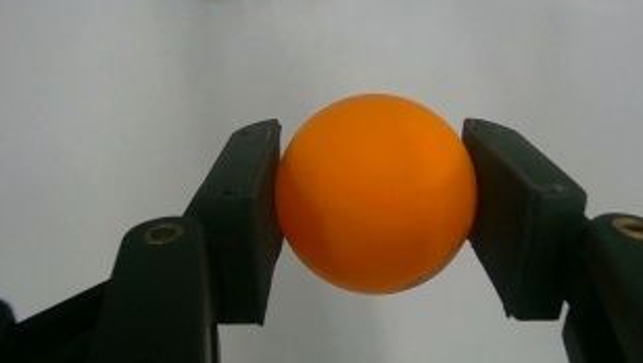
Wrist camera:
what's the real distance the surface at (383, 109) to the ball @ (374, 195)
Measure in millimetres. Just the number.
20
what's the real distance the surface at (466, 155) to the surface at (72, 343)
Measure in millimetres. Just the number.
78
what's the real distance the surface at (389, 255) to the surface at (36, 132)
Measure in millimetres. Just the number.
259
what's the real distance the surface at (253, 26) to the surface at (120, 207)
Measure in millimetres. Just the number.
128
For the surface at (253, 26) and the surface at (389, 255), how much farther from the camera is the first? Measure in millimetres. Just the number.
173
